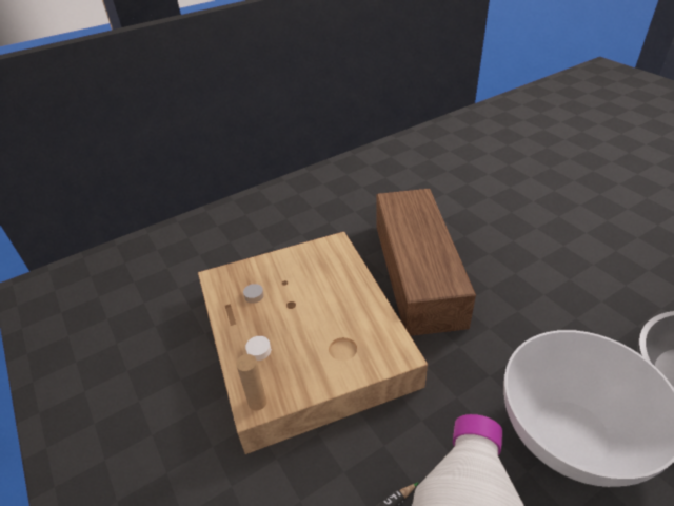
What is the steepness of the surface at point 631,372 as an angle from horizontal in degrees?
71
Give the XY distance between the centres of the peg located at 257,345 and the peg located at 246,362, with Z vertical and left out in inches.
2
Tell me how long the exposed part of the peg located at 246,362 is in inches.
2
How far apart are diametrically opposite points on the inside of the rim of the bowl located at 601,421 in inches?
4
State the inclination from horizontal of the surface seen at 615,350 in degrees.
83
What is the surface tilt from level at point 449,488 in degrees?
26
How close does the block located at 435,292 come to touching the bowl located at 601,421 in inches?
2
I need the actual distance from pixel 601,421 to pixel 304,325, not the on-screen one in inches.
9
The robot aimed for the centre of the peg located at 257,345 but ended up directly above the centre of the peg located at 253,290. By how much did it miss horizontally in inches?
2
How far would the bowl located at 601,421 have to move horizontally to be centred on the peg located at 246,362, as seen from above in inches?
9
